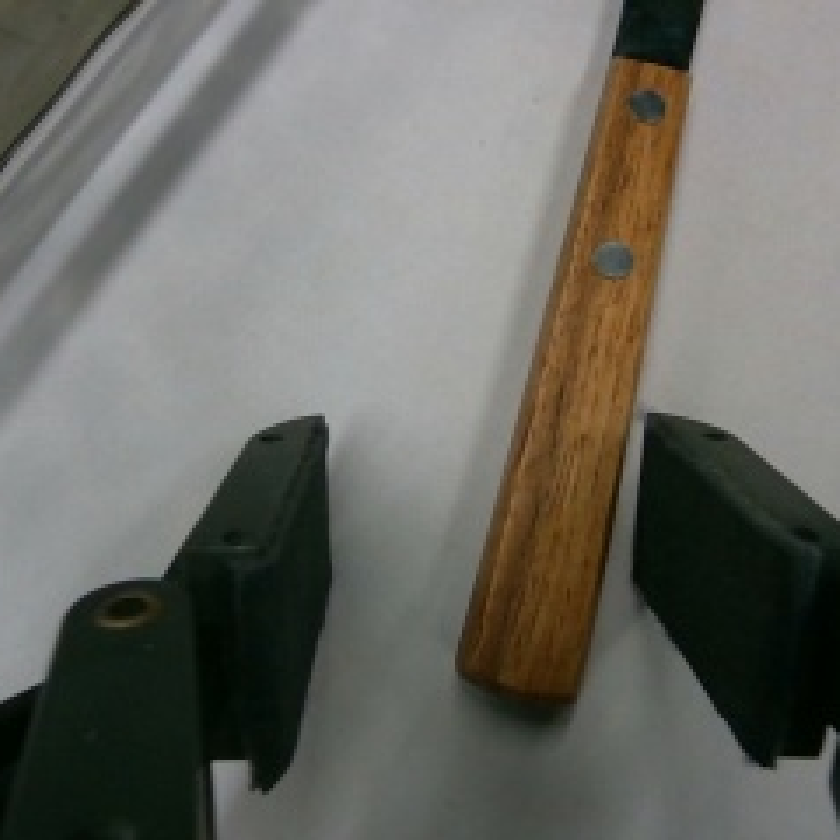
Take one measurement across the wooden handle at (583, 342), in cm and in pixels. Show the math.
Physical size: about 1.5 cm
Edges: (541, 332), (643, 358)
Size in pixels = sqrt((643 - 541)^2 + (358 - 332)^2) = 105 px
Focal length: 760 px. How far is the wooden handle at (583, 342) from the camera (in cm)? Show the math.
Distance = focal length * physical size / size in pixels = 760 * 1.5 / 105 = 10.9 cm
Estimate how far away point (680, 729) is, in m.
0.10
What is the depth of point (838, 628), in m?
0.07
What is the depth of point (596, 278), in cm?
10.8
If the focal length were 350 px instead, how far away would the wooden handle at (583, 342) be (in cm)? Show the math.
Distance = focal length * physical size / size in pixels = 350 * 1.5 / 105 = 5.0 cm
